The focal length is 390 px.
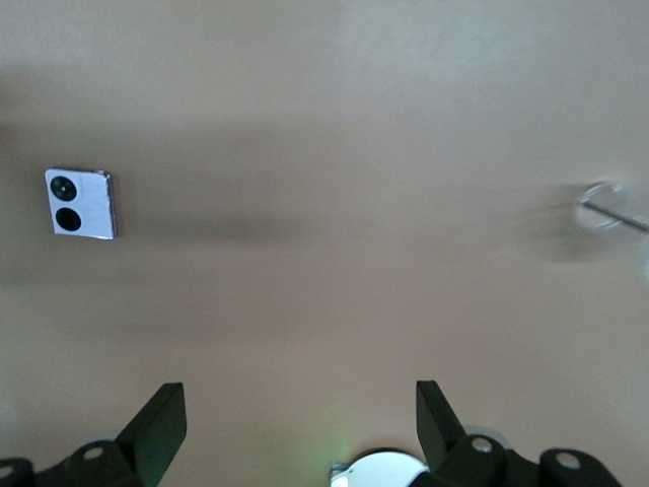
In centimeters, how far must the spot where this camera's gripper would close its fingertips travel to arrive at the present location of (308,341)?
40.9

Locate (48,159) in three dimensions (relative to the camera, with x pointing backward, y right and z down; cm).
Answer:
(-47.5, -34.1, -10.4)

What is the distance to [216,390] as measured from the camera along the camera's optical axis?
604mm

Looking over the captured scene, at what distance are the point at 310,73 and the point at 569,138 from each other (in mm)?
306

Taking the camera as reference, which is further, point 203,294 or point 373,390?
point 373,390

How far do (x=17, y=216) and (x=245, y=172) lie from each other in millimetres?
309

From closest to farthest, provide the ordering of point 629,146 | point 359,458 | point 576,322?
point 629,146 → point 576,322 → point 359,458

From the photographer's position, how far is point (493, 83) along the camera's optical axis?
43.0 cm

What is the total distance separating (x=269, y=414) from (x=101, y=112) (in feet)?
1.596

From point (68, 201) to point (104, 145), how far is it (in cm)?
8.4

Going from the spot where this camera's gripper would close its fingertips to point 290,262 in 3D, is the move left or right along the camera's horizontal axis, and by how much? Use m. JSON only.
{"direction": "left", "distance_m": 0.037}

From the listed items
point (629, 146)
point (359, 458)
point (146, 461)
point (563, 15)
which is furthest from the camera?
point (359, 458)

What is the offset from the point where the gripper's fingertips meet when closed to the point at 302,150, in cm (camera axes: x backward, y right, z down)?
(-30.0, -1.8, -17.1)

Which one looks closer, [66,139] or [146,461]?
[146,461]

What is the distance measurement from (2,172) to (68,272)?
145 millimetres

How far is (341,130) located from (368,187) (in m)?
0.075

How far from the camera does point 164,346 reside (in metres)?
0.576

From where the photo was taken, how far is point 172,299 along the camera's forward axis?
545 mm

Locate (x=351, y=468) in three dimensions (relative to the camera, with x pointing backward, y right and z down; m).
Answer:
(-0.647, 0.041, 0.371)

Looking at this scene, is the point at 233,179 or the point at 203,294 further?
the point at 203,294

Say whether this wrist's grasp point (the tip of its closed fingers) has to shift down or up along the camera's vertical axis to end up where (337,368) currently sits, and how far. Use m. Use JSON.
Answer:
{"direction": "down", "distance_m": 0.124}

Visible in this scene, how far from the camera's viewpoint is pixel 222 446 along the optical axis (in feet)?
2.137

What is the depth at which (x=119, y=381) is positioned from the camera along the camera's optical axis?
1.982 feet

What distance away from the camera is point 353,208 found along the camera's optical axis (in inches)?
19.22

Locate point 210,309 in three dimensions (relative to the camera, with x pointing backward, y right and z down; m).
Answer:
(-0.550, -0.164, 0.091)

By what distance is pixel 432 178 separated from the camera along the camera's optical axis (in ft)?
1.547

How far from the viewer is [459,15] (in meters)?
0.407
